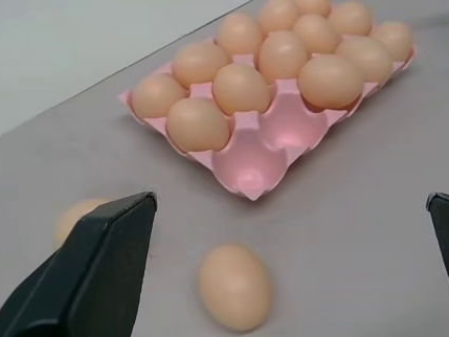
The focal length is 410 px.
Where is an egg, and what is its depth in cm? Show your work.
Position in the image: (236, 289)
Opposite edges: (235, 244), (235, 330)
Size in pixels = 330 - 244 = 86 px
Physical size: about 4.3 cm
Depth = focal length * physical size / size in pixels = 410 * 4.3 / 86 = 20.5 cm
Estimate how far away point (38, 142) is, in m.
0.297
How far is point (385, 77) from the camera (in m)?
0.315
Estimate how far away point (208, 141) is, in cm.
26.7
